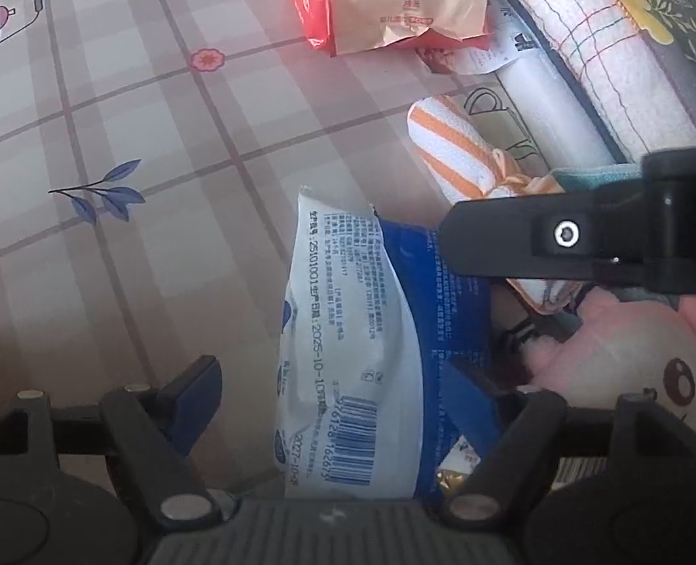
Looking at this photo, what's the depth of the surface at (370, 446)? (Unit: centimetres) Somewhere near 17.0 cm.
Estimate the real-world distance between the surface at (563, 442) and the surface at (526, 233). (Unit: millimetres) approx 46 mm
